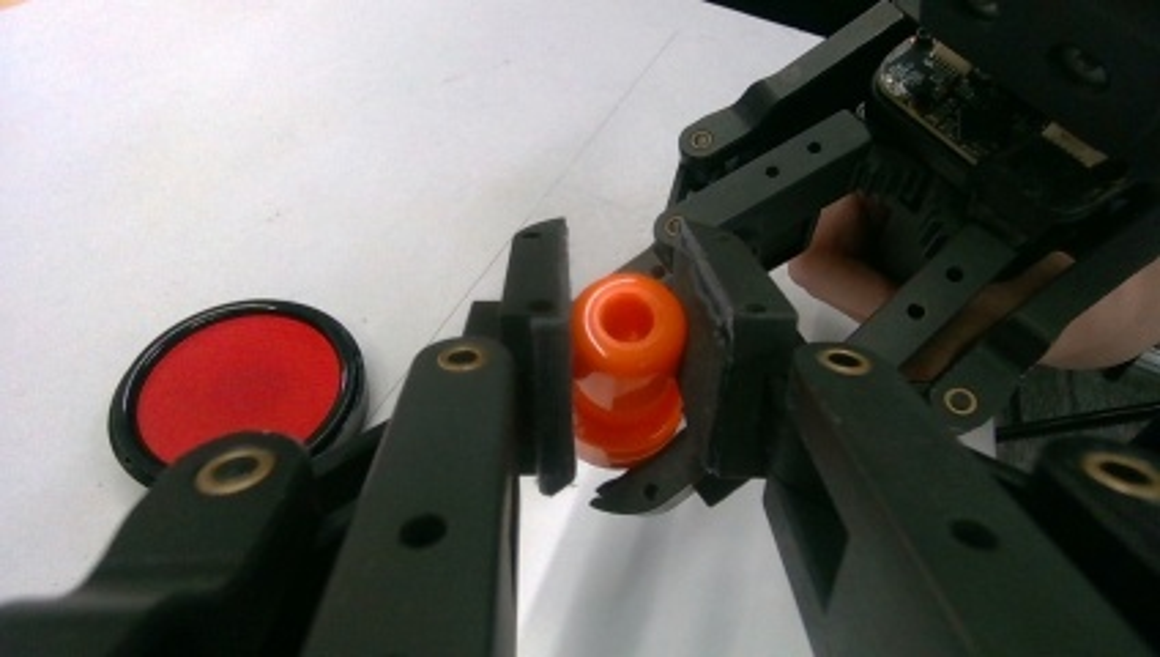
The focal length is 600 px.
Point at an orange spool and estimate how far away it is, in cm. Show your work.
Position in the image: (630, 329)
Opposite edges: (629, 275), (629, 464)
Span in the image = 464 - 275 = 189 px
True span ≈ 3.4 cm
Distance = focal length · true span / span in the image = 600 · 3.4 / 189 = 10.8 cm
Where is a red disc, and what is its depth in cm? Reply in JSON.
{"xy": [247, 376], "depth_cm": 17.8}
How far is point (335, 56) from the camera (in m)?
0.312
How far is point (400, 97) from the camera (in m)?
0.298
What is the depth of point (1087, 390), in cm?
116.9
